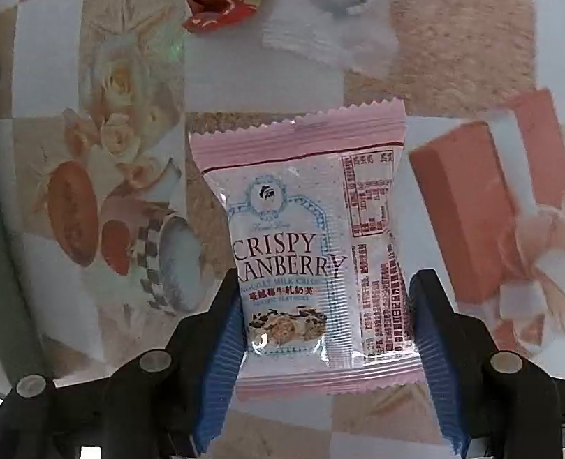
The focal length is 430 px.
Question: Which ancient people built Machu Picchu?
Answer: The Incas

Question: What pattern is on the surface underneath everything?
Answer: It has a checked pattern of brown and white squares with printed pictures such as flowers and a gift box.

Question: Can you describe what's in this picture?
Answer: A pink and white snack packet lies between two dark gripper fingers on a checked surface printed with flowers and a gift box.

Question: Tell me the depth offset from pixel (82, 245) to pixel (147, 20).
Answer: I'd say -4.3 centimetres.

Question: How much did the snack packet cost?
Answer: The photo doesn't show its price, so I can't tell.

